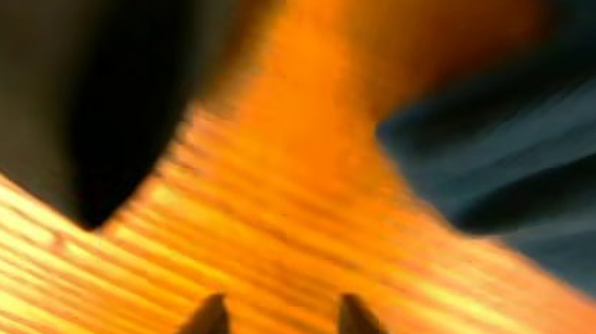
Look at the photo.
Which way, and how far, should the hand shift sideways to be centered on the black garment near <31, 5> (centimeters)? A rough figure will do.
3 cm left or so.

Guess how far the black garment near <31, 5> is from the lens. Give it in centimeters. A rough figure will do.
That's 6 cm.

up or down, gripper frame, gripper line to the black garment near <31, 5>, how far
Give it in centimeters. A rough figure will do.
6 cm up in the tool frame.

